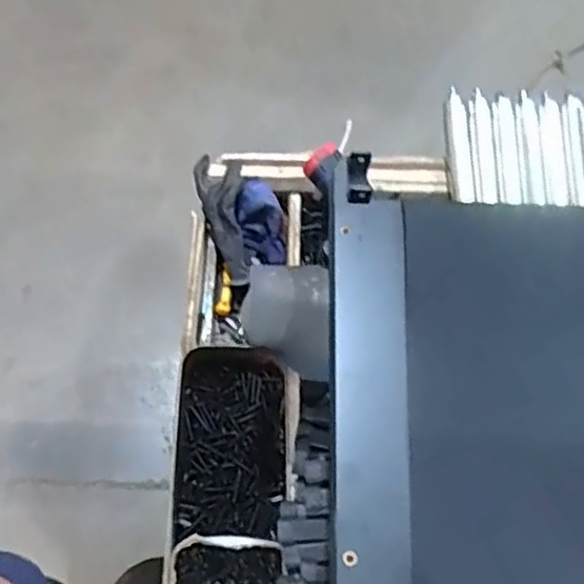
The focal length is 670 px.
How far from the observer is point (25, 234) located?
1.633 m

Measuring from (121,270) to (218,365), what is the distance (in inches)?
34.07

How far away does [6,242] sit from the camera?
1622 millimetres

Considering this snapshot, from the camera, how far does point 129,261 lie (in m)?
1.611

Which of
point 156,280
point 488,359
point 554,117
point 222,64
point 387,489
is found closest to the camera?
point 387,489

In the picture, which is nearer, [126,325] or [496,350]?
[496,350]

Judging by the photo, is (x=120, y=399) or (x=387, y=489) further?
(x=120, y=399)

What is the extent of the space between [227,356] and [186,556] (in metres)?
0.228

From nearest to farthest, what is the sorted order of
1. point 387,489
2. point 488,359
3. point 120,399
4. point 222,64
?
1. point 387,489
2. point 488,359
3. point 120,399
4. point 222,64

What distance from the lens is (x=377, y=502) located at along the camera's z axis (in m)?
0.488

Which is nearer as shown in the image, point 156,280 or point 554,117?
point 554,117

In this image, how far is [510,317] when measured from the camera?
1.800 ft

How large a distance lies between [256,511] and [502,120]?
24.38 inches

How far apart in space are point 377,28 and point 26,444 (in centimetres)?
136.5

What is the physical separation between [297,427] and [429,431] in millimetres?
234

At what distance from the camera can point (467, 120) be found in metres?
0.951

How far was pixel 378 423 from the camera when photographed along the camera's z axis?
519 mm

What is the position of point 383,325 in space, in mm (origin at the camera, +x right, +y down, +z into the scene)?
(74, 28, 549)

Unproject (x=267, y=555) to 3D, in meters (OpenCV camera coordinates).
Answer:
(-0.027, 0.286, 0.726)

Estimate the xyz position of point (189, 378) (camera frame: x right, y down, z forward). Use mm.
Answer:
(-123, 104, 801)

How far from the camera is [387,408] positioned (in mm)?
526

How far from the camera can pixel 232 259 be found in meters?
0.924

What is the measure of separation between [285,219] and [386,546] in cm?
53.2
